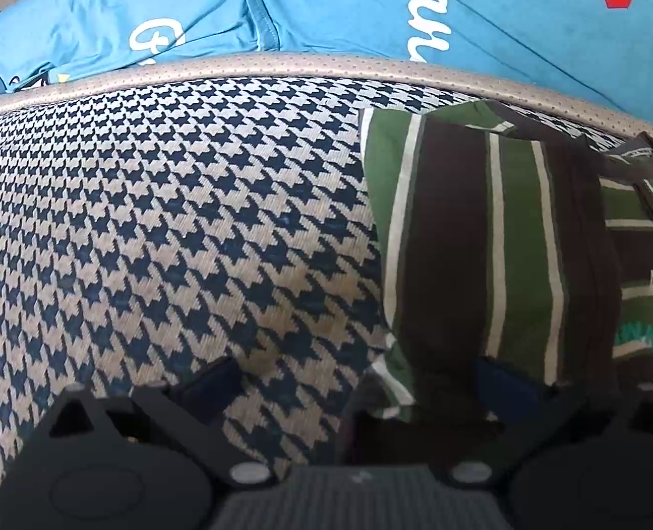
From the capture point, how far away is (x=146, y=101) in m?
0.299

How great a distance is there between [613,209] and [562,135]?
6.1 cm

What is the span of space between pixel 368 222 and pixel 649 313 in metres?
0.160

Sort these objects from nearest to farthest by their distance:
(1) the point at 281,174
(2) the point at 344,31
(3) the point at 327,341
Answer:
(3) the point at 327,341 < (1) the point at 281,174 < (2) the point at 344,31

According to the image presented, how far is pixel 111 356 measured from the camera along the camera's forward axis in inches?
6.10

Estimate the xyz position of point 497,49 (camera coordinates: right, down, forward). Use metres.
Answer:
(0.148, -0.196, 0.271)

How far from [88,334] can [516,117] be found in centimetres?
28.9

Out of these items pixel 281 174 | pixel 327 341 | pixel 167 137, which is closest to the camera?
pixel 327 341

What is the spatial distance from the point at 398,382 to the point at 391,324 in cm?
2.5

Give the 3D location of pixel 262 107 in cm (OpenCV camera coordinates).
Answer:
(-5.0, -12.0, 26.6)

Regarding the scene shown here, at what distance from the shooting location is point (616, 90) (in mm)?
251

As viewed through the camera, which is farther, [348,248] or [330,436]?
[348,248]

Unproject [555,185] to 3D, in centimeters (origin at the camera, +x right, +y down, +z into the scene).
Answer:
(12.7, -4.6, 17.8)

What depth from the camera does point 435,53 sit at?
29.0 centimetres

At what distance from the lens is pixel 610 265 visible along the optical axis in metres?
0.146

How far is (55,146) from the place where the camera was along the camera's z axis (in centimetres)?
28.0

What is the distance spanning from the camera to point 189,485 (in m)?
0.055

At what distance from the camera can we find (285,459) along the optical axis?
12.6 centimetres

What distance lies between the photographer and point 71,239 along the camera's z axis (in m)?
0.203

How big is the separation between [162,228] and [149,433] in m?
0.145

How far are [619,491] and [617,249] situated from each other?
0.167m

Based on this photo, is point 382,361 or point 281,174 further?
point 281,174
